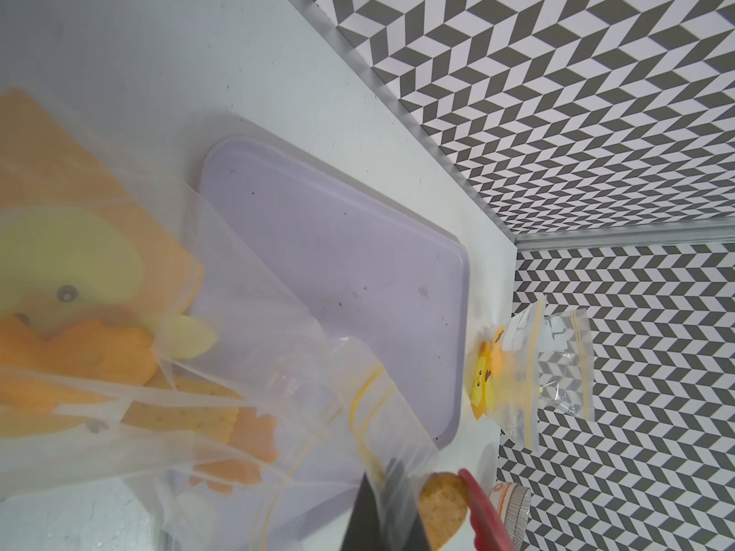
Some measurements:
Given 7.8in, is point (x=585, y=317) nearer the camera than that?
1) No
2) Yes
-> 1
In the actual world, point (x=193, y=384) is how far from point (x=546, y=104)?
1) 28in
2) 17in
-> 2
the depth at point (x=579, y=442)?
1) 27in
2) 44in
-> 1
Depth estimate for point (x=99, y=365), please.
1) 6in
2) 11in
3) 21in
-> 1
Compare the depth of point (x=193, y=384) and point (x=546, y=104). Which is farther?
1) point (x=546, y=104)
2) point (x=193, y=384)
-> 1
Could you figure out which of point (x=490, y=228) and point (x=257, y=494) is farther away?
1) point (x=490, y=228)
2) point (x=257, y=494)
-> 1
